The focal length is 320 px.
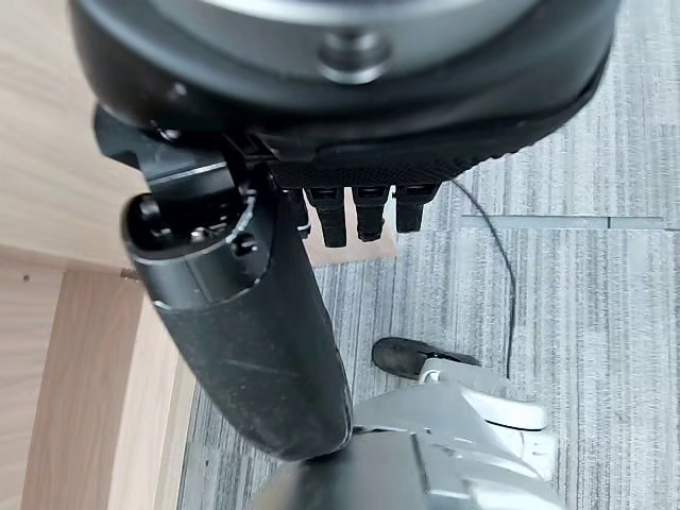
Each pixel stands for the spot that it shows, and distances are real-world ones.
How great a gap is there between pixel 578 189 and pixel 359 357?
0.483m

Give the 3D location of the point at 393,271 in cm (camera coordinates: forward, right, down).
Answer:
(60.6, 10.3, 1.3)

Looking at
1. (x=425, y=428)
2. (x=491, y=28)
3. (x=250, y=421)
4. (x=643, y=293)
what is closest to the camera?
(x=491, y=28)

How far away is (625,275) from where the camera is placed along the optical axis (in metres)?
0.518

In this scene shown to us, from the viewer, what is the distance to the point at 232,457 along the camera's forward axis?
0.617 meters

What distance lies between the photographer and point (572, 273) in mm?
537

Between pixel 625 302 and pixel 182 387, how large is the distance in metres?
0.788

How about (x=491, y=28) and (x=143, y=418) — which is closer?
(x=491, y=28)

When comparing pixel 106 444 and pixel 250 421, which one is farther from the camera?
pixel 106 444

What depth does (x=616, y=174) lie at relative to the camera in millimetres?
542

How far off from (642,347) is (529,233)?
0.790 ft

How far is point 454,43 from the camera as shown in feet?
0.143

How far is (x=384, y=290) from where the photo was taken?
60.5 cm

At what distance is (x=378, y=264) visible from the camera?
0.615 m

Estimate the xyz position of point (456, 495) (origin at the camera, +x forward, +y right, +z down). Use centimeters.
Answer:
(8.5, 3.1, 6.2)

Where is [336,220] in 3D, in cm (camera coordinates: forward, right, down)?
(14.0, -0.1, -1.9)

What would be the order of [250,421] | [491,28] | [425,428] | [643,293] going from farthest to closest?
[643,293] → [425,428] → [250,421] → [491,28]

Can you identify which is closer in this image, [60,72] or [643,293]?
[60,72]

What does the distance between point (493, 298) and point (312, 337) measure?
557 mm

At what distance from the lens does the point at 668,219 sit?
0.514 meters

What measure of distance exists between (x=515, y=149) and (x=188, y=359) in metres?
0.080

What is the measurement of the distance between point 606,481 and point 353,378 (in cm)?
41.3

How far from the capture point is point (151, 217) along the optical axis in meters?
0.064
